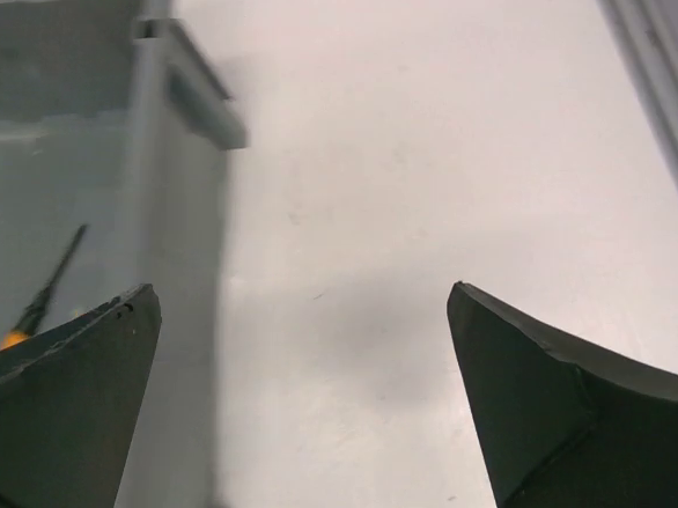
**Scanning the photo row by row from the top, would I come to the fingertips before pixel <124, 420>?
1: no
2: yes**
2: yes

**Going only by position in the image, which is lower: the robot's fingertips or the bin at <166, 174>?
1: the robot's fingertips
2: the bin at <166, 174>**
1: the robot's fingertips

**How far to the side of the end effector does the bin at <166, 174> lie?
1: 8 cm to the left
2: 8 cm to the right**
1: 8 cm to the left

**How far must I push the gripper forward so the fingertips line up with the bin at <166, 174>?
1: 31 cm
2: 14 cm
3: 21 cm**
2: 14 cm

